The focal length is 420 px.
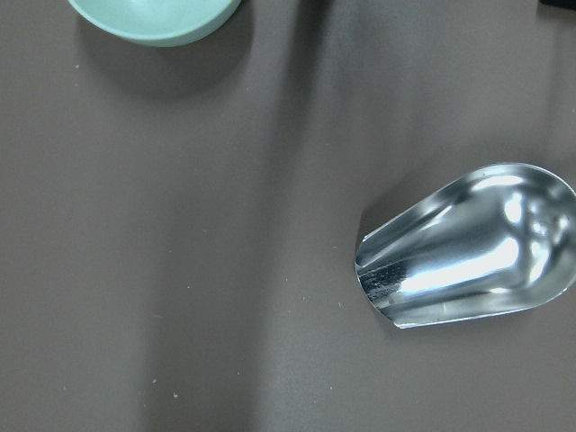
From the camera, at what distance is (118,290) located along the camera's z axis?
31.7 centimetres

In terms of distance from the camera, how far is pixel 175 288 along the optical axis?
316 millimetres

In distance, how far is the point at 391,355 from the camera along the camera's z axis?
1.022ft

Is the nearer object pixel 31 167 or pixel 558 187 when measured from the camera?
pixel 558 187

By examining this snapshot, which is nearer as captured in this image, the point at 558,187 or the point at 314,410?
the point at 558,187

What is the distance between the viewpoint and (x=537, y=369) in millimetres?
308

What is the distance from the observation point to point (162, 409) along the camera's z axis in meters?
0.317

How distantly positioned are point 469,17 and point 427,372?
0.266 m

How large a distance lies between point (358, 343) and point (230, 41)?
0.808 feet

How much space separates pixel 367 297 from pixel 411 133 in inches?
4.98

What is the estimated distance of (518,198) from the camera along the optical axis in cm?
27.9

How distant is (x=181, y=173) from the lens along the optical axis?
0.315 m

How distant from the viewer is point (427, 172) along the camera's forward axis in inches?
12.18

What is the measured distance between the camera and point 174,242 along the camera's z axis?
31.6 centimetres

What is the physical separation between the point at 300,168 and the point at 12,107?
0.744 feet

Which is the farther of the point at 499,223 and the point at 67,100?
the point at 67,100

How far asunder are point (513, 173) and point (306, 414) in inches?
8.93

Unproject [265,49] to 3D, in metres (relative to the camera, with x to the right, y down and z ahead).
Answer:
(-0.017, -0.125, 0.313)

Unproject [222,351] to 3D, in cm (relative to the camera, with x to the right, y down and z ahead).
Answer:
(-5.0, 10.4, 31.5)

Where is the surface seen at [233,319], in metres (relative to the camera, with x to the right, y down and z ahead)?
(-0.042, 0.079, 0.315)

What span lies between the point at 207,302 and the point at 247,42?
19.9 cm
